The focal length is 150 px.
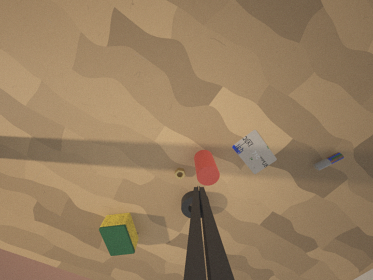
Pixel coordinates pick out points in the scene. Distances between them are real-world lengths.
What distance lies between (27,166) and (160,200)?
27.2cm

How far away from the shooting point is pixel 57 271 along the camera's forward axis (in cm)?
156.6

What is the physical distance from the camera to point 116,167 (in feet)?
1.024

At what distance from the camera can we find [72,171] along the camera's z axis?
12.30 inches

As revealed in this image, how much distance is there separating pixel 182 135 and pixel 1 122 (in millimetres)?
322

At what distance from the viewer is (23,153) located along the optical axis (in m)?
0.296

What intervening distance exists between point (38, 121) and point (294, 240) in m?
0.636

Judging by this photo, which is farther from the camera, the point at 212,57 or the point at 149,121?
the point at 149,121

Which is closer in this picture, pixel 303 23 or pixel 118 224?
pixel 303 23

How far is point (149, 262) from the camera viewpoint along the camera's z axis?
421mm

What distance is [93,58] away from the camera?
241 millimetres

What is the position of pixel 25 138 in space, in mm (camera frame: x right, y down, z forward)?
(-297, -3, 285)

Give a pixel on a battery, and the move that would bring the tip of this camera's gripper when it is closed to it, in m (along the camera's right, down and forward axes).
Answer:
(328, 161), offset (0.270, -0.006, 0.160)

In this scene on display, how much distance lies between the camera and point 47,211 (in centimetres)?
34.8

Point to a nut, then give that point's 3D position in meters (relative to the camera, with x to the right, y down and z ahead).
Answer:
(179, 170), at (-0.013, 0.061, 0.307)

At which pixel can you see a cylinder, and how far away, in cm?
(206, 168), 24.4 cm

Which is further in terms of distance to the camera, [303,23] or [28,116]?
[28,116]

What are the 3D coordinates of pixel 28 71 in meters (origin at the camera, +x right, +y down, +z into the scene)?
(-0.251, -0.108, 0.245)

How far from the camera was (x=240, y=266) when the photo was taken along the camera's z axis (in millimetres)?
437

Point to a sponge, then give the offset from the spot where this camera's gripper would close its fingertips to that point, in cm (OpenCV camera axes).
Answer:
(119, 233), offset (-15.4, 15.1, 18.2)

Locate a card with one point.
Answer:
(254,151)

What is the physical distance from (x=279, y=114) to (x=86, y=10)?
1.133 ft
